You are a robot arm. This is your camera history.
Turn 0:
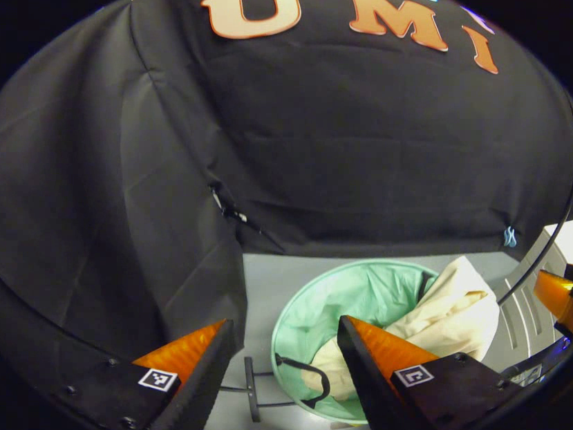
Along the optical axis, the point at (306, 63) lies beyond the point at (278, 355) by 8.5 inches.
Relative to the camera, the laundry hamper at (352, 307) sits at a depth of 18.7 inches.
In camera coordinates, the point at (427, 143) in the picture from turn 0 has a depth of 25.8 inches.
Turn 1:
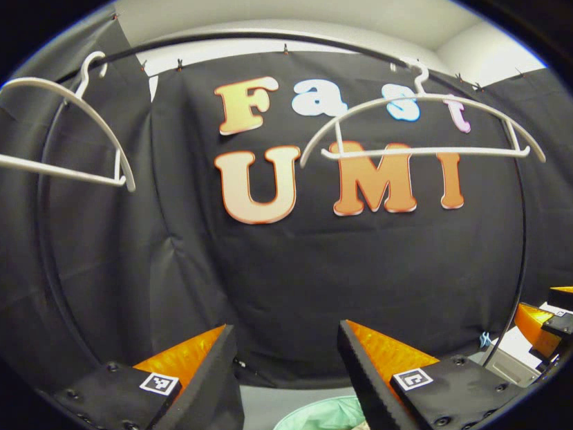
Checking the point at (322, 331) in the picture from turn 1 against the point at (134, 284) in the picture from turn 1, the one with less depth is the point at (134, 284) in the picture from turn 1.
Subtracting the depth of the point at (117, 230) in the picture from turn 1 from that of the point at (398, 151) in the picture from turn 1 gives 7.9 inches.
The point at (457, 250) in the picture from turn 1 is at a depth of 28.9 inches.
